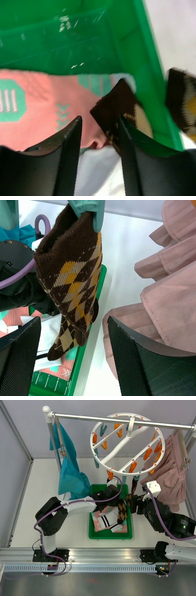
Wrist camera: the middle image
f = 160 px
* **approach-axis distance from fingertips to the teal clip @ <86, 210>:** 0.018 metres
* **the teal clip @ <86, 210> lateral position vs fingertips:** right by 0.009 metres
